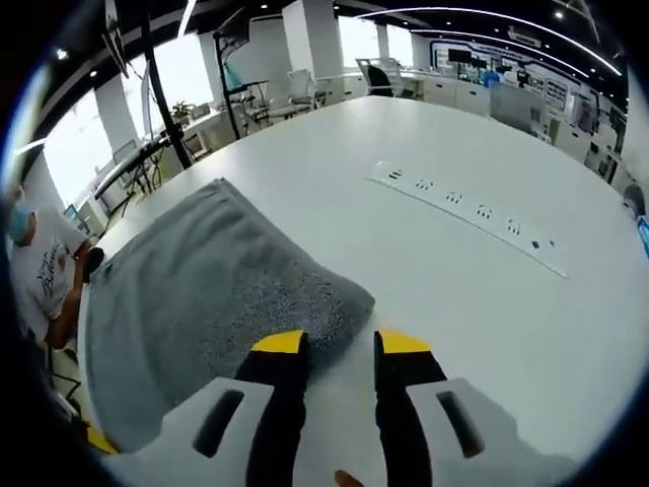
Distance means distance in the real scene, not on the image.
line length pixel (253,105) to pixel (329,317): 229 cm
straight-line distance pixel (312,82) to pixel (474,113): 223 cm
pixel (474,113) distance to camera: 157 cm
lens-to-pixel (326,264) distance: 18 cm
